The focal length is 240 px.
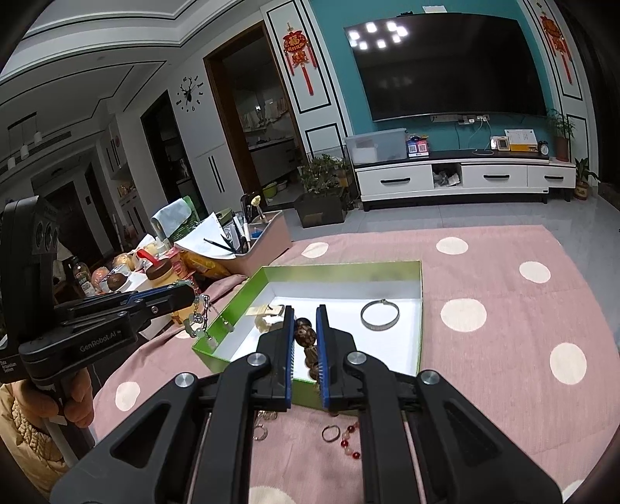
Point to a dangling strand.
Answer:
(200, 314)

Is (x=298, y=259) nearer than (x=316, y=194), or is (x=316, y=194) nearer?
(x=298, y=259)

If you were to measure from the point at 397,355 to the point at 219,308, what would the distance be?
1.205 feet

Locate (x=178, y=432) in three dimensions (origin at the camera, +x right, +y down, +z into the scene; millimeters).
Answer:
(-33, 46, 42)

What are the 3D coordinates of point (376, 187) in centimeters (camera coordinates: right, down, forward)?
(55.1, -50.8, 177.6)

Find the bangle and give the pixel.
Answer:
(380, 314)

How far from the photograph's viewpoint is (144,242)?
678 millimetres

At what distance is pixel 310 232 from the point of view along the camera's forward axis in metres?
1.891

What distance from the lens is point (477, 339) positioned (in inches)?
9.43

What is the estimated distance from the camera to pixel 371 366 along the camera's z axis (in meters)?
0.071

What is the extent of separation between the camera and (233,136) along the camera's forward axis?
2473 mm

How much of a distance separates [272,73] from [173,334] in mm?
4348

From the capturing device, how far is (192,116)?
241.7 centimetres

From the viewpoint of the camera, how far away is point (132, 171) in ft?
9.254

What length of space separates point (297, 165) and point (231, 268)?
12.100 feet

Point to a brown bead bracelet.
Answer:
(303,333)

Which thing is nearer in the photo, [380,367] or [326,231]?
[380,367]

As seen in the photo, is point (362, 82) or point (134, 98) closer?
point (362, 82)

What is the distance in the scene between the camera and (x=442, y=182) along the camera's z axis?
158.1cm

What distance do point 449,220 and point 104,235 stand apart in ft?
18.520
